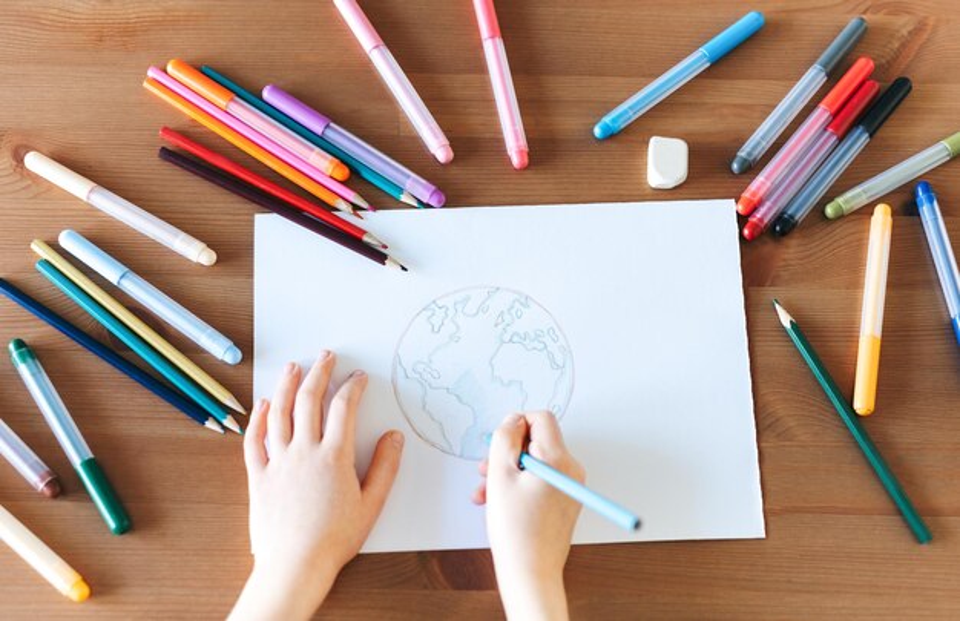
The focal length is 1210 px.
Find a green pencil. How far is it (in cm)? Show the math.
Position in the image: (853, 427)
Edges: (773, 301), (927, 540)
Apparent span = sqrt((927 - 773)^2 + (540 - 301)^2) = 284 px
Physical span ≈ 17.2 cm
Depth = focal length * physical span / apparent span = 1210 * 17.2 / 284 = 73.3 cm
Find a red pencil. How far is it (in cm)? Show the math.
Position in the image: (267, 186)
Edges: (160, 131), (385, 247)
Apparent span = sqrt((385 - 160)^2 + (247 - 131)^2) = 253 px
Physical span ≈ 15.8 cm
Depth = focal length * physical span / apparent span = 1210 * 15.8 / 253 = 75.6 cm
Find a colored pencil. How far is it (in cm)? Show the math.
Position in the image: (276, 206)
Edges: (160, 147), (405, 270)
Apparent span = sqrt((405 - 160)^2 + (270 - 147)^2) = 274 px
Physical span ≈ 16.9 cm
Depth = focal length * physical span / apparent span = 1210 * 16.9 / 274 = 74.6 cm
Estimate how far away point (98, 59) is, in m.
0.775
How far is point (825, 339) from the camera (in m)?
0.757
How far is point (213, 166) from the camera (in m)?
0.759
